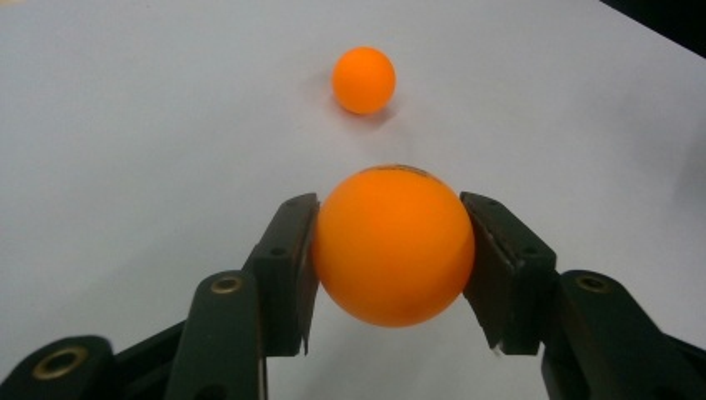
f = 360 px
point column 178, row 302 vs the orange ball at pixel column 392, row 245 nearer: the orange ball at pixel column 392, row 245
point column 109, row 302 z-depth: 15.2 cm
point column 262, row 252 camera range: 7.2 cm
